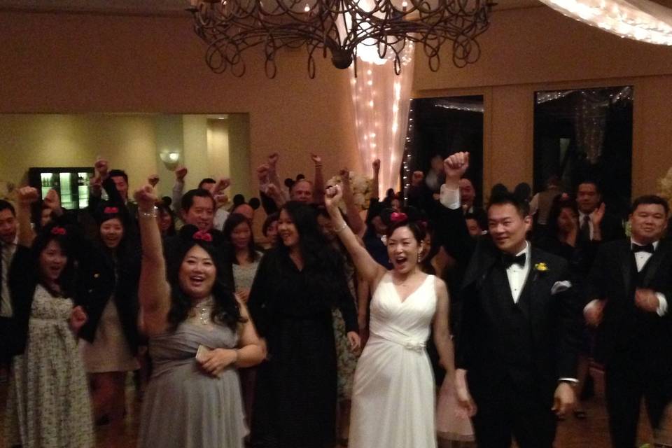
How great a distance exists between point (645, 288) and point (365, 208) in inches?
116

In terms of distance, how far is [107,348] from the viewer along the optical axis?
4.82m

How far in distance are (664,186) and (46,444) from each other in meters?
4.82

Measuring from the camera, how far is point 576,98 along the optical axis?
990cm

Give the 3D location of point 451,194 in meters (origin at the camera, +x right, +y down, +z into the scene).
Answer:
(0.53, -0.14, 3.87)

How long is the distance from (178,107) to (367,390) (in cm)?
707

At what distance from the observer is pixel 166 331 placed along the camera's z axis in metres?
3.12

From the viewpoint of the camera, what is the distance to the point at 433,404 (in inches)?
156

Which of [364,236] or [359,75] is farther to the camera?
[359,75]

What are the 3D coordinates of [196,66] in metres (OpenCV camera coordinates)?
(-1.72, -1.94, 10.34)

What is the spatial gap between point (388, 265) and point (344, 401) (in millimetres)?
1035

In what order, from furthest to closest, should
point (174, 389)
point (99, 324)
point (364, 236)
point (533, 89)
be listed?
1. point (533, 89)
2. point (364, 236)
3. point (99, 324)
4. point (174, 389)

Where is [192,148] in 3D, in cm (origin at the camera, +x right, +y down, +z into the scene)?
(-234, -124, 1371)

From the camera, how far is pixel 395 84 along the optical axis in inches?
423

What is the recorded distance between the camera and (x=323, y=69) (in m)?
10.9

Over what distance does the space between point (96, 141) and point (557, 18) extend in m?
7.49

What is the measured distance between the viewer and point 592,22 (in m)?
4.41

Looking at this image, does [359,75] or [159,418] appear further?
[359,75]

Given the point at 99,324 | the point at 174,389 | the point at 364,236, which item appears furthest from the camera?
the point at 364,236

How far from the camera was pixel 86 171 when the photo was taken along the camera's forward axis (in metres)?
12.5

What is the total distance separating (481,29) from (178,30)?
619 centimetres

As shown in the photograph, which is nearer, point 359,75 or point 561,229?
point 561,229

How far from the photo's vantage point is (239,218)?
5.23 meters
